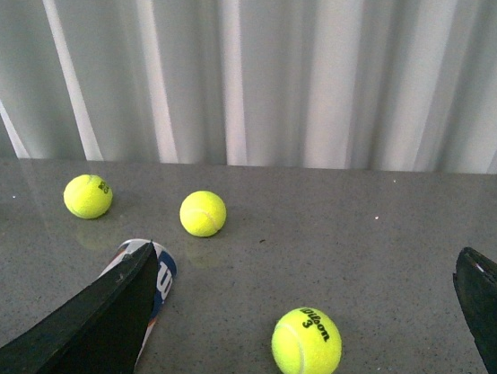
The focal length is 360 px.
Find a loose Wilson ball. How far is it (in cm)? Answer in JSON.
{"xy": [305, 344], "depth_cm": 32.5}
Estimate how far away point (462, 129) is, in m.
0.707
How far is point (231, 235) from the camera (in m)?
0.544
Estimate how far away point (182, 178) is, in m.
0.688
